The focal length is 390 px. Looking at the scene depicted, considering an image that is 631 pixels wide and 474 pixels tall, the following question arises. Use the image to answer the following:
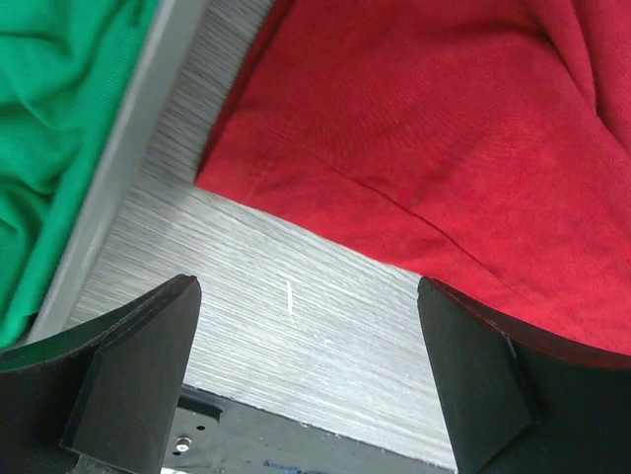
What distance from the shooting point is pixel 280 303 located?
0.218 m

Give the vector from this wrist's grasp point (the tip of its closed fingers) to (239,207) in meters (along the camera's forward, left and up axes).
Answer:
(0.032, 0.033, 0.033)

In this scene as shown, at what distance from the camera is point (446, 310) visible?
120 mm

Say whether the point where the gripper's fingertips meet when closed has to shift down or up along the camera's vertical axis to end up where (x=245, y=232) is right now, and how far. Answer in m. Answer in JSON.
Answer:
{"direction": "up", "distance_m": 0.021}

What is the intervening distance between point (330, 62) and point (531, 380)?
125 millimetres

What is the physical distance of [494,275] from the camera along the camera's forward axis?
21.0cm

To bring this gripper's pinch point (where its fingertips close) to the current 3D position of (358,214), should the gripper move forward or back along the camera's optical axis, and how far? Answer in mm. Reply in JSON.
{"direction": "forward", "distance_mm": 35}

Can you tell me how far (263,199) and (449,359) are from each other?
0.342 ft

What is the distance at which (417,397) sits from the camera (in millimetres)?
279

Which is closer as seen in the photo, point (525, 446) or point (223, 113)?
point (525, 446)

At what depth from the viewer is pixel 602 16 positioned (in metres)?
0.143

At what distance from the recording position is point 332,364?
251 mm

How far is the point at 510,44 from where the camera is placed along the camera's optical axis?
146 mm

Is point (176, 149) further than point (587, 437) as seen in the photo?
Yes

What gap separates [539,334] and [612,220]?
0.146 metres

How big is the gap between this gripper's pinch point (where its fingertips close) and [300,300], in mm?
70

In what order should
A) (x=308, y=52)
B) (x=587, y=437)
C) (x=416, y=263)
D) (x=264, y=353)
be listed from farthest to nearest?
(x=264, y=353) > (x=416, y=263) > (x=308, y=52) > (x=587, y=437)

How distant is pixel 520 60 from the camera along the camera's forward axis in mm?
150

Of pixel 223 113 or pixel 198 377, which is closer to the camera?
pixel 223 113

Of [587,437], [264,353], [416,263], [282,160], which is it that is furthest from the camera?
[264,353]

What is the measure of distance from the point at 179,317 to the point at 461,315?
0.088 m

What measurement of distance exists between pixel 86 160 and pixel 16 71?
0.119 ft

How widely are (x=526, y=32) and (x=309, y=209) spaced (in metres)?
0.111

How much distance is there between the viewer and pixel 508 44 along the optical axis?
0.146 meters

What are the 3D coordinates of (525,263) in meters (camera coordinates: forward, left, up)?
(0.207, -0.112, -0.013)

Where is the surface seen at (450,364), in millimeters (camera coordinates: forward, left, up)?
(116, -40, -38)

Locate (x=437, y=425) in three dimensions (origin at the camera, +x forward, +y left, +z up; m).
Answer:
(0.301, -0.095, -0.146)
